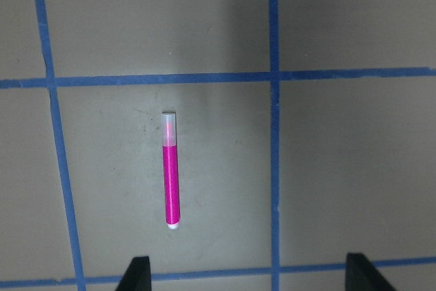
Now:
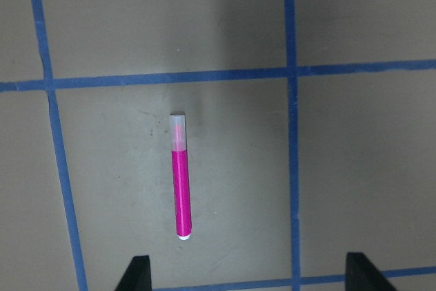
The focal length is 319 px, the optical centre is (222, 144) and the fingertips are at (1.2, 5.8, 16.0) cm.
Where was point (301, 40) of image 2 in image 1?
[284, 47]
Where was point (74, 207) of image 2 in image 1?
[72, 196]
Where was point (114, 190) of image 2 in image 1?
[109, 181]
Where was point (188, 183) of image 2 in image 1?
[178, 176]
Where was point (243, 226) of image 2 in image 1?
[228, 217]
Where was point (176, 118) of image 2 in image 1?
[167, 116]
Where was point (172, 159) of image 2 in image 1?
[162, 153]
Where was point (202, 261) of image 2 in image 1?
[189, 249]
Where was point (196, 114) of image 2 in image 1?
[186, 113]
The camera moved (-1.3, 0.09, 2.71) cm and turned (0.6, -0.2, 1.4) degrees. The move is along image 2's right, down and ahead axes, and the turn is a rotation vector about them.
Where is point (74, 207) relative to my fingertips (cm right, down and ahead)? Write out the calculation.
Same point in image 1: (72, 196)
Lens distortion: small
With the camera's turn undone = (72, 196) rotated by (-0.6, 0.2, -1.4) degrees = (74, 203)
Disparity in y = 203 - 207 = -4 px, too small to triangulate
Depth by eye ~ 33.5 cm
Right of the camera = (x - centre x) * depth / focal length = (74 - 222) * 33.5 / 319 = -15.5 cm
Down from the camera = (y - centre y) * depth / focal length = (207 - 144) * 33.5 / 319 = 6.6 cm
From the fingertips = (right, down, depth) - fingertips = (-15.5, 6.6, 33.5) - (1.2, 5.8, 16.0) = (-16.7, 0.8, 17.5) cm
Would closing now pinch that exact spot? no
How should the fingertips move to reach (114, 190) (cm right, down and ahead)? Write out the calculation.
Same point in image 1: (109, 181)
Lens distortion: small
With the camera's turn undone = (109, 181) rotated by (-0.6, 0.2, -1.4) degrees = (111, 187)
Disparity in x = 111 - 114 = -3 px, too small to triangulate
Depth by eye ~ 33.1 cm
Right of the camera = (x - centre x) * depth / focal length = (114 - 222) * 33.1 / 319 = -11.2 cm
Down from the camera = (y - centre y) * depth / focal length = (190 - 144) * 33.1 / 319 = 4.8 cm
From the fingertips = (right, down, depth) - fingertips = (-11.2, 4.8, 33.1) - (1.2, 5.8, 16.0) = (-12.4, -1.0, 17.1) cm
Would closing now pinch that exact spot? no
